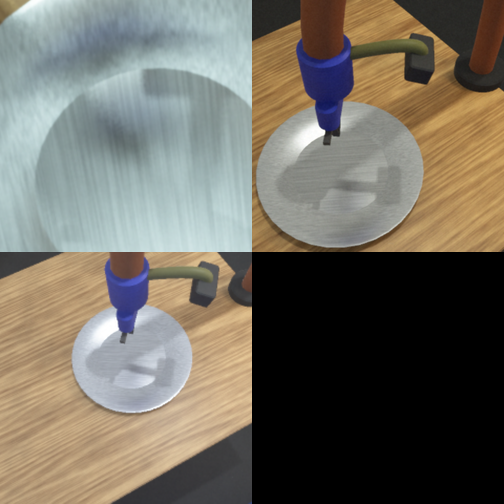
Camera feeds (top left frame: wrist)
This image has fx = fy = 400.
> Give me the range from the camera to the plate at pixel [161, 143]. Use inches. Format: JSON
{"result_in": 8.6}
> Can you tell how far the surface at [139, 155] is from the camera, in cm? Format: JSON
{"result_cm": 22.1}
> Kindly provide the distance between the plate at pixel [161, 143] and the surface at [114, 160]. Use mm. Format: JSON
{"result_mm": 28}
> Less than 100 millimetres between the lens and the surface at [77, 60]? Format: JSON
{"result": false}
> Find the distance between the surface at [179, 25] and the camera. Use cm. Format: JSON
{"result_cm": 19.7}
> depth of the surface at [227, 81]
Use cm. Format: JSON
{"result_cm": 20.9}
